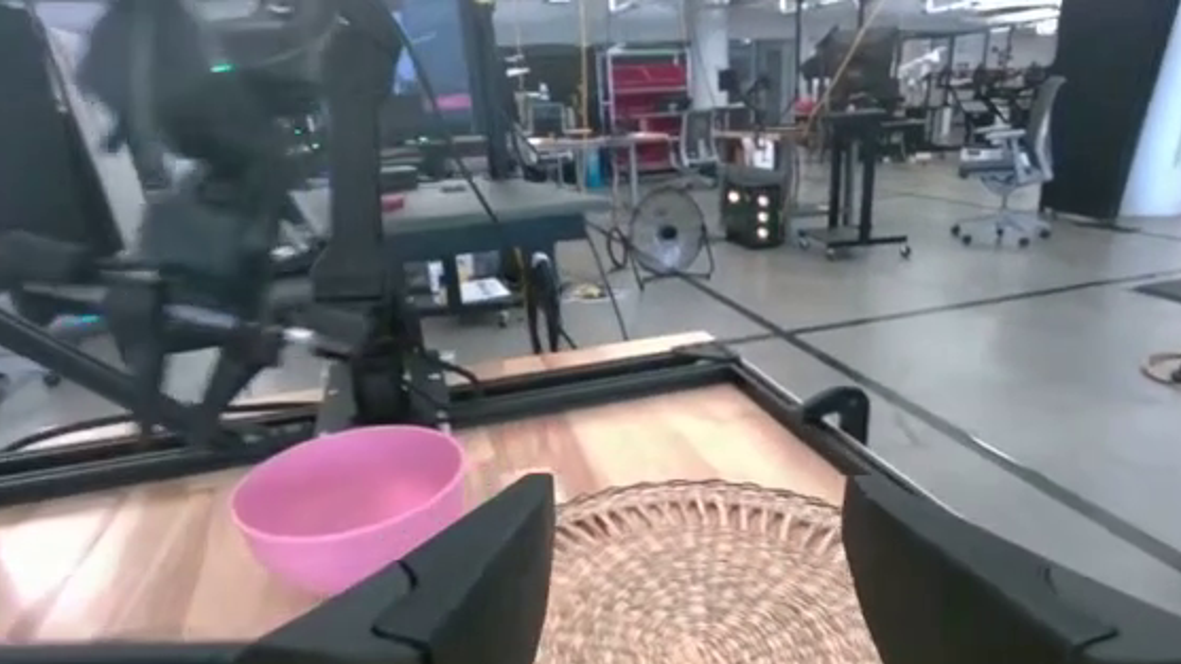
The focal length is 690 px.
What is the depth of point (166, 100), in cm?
34.4
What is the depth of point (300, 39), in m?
0.510
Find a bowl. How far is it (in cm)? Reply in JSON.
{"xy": [348, 499], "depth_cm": 53.5}
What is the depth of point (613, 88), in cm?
516.2
